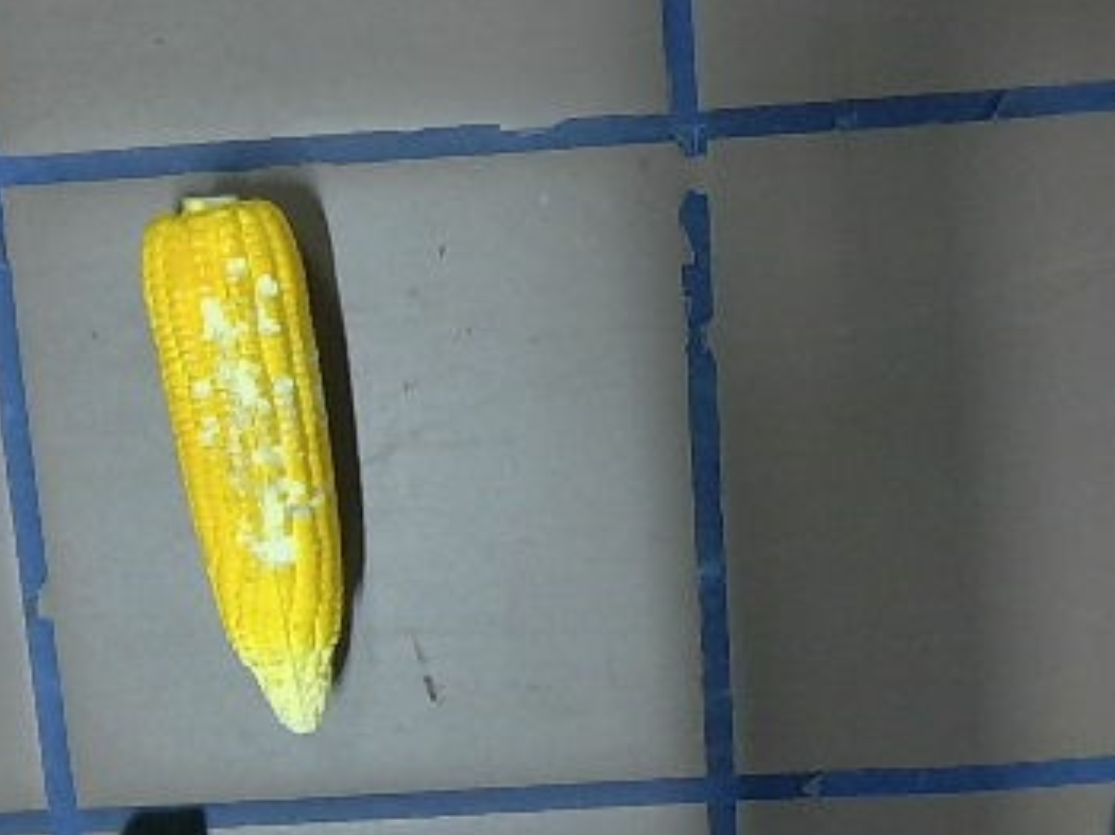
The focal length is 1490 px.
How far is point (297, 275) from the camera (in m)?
0.473
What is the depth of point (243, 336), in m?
0.459
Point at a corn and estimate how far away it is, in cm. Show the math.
Location: (224, 285)
Edge pixels: (206, 197), (312, 728)
Span in pixels = sqrt((312 - 206)^2 + (728 - 197)^2) = 541 px
Actual span ≈ 18.2 cm
Depth = focal length * actual span / span in pixels = 1490 * 18.2 / 541 = 50.1 cm
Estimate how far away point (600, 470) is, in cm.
51.4
